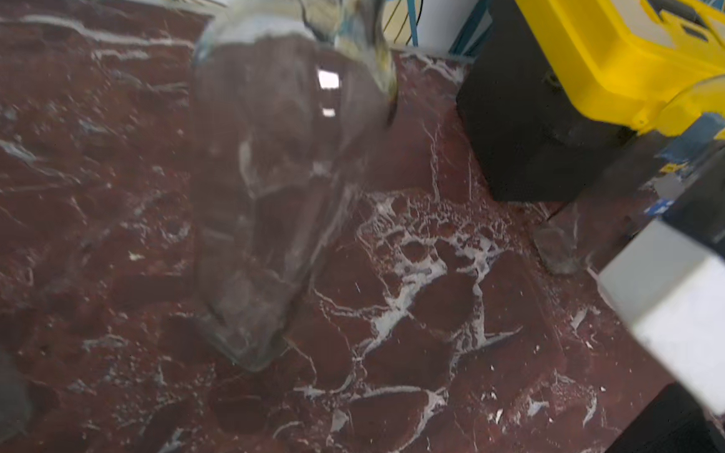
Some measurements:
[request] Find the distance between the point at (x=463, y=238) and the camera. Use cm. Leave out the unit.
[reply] 39.1
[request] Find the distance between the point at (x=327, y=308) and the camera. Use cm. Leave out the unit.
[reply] 31.1
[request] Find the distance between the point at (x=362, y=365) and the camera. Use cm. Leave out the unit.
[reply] 29.5
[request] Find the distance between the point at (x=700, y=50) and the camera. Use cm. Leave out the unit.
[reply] 36.7
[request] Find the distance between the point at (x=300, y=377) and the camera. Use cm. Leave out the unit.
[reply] 27.8
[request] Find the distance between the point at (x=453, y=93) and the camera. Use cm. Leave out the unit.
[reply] 51.2
